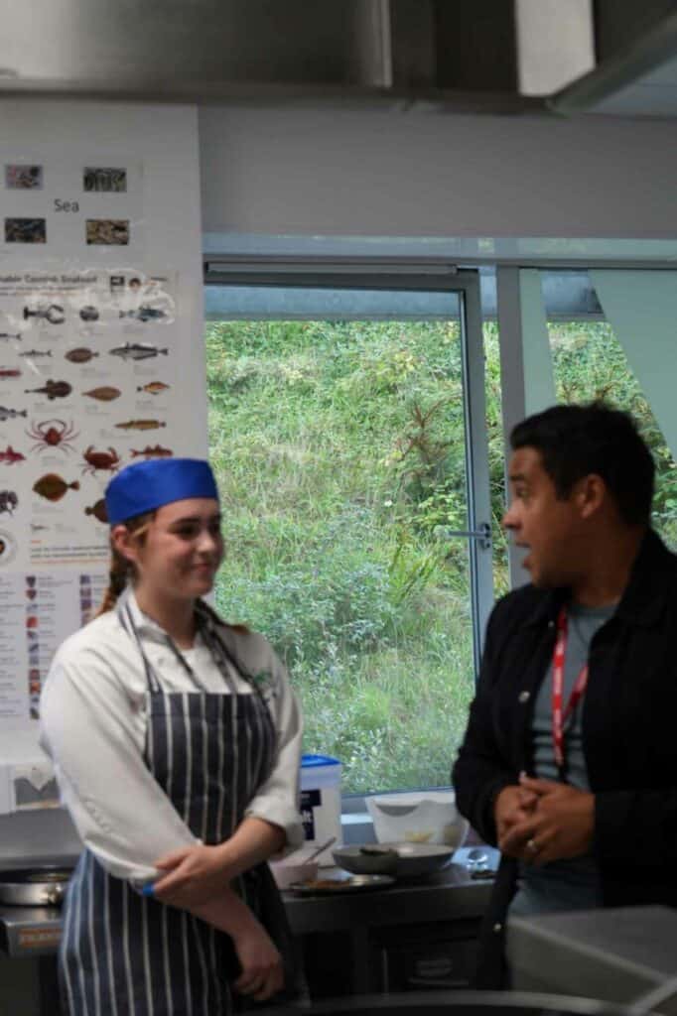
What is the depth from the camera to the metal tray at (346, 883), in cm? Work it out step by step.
Edge pixels: (285, 891), (394, 881)
Actual size across the view ~ 21.6 cm
Apparent size = sqrt((394 - 285)**2 + (891 - 881)**2) = 109 px
Focal length ~ 1580 px
Depth = focal length * actual size / apparent size = 1580 * 21.6 / 109 = 313.1 cm
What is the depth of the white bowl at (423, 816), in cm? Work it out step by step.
Edge pixels: (372, 823), (467, 823)
Actual size across the view ~ 20.7 cm
Apparent size = 467 - 372 = 95 px
Depth = focal length * actual size / apparent size = 1580 * 20.7 / 95 = 344.3 cm
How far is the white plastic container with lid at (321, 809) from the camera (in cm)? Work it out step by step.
Edge pixels: (320, 754), (321, 865)
Actual size across the view ~ 23.6 cm
Apparent size = sqrt((321 - 320)**2 + (865 - 754)**2) = 111 px
Depth = focal length * actual size / apparent size = 1580 * 23.6 / 111 = 335.9 cm
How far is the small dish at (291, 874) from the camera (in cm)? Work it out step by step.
Edge pixels: (272, 871), (317, 871)
Actual size across the view ~ 9.2 cm
Apparent size = 317 - 272 = 45 px
Depth = focal length * actual size / apparent size = 1580 * 9.2 / 45 = 323.0 cm
